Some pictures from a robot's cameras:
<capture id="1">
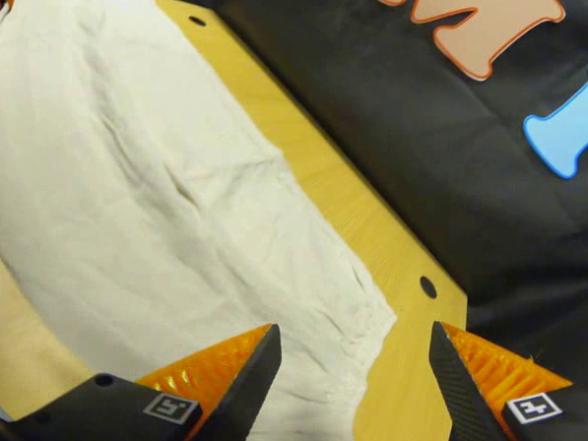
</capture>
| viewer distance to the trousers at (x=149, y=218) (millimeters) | 256 |
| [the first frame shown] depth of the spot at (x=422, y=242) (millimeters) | 693 |
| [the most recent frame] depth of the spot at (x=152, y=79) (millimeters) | 360 |
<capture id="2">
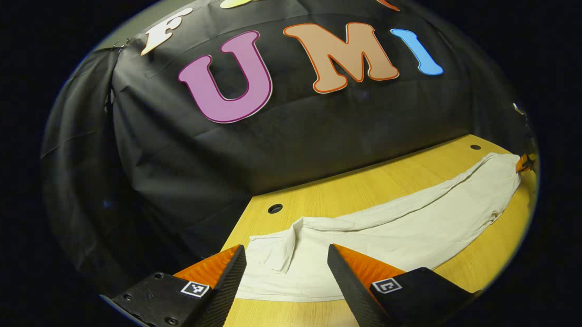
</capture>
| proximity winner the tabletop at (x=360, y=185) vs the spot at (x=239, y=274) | spot at (x=239, y=274) |
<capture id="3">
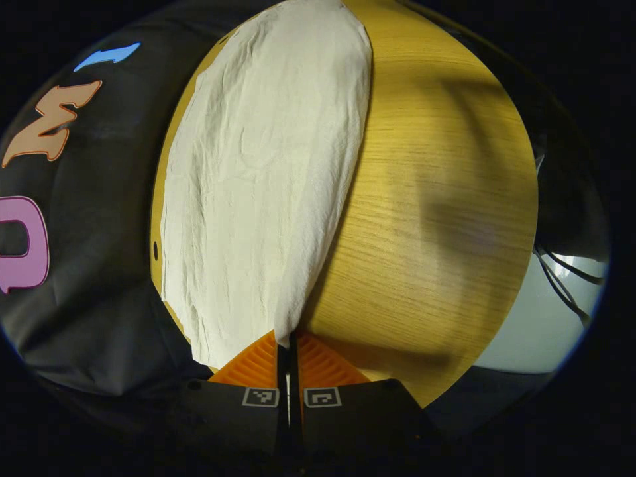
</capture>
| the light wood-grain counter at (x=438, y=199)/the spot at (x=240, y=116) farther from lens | spot at (x=240, y=116) |
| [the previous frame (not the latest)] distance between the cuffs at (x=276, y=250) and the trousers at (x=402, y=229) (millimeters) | 269 |
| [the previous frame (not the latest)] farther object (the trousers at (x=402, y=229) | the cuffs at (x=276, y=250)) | cuffs |
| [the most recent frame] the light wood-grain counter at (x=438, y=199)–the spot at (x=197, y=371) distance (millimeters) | 845 |
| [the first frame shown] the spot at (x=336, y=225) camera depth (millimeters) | 487 |
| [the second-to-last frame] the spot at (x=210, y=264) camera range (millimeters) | 89 |
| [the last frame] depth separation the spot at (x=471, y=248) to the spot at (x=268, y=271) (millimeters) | 72 |
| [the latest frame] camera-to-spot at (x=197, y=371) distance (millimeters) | 518 |
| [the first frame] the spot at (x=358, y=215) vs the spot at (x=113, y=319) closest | spot at (x=113, y=319) |
